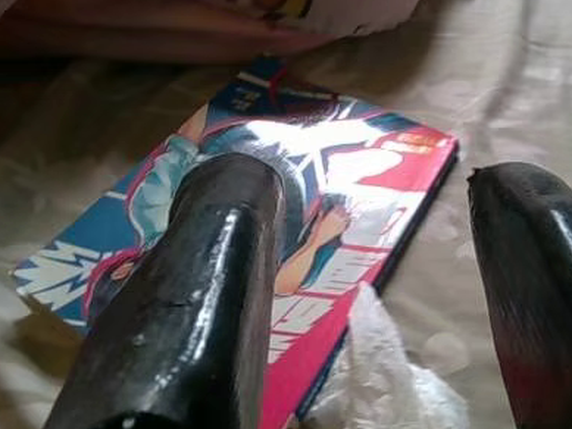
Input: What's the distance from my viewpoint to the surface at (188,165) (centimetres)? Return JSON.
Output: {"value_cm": 35.5}
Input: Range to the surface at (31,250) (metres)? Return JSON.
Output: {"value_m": 0.326}
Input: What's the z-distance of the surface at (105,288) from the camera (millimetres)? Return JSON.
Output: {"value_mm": 307}
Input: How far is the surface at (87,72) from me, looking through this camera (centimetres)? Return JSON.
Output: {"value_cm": 41.0}
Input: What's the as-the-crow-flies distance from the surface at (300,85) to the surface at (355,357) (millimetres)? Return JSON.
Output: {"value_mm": 204}
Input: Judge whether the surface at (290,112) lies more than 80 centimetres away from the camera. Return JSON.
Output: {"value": false}
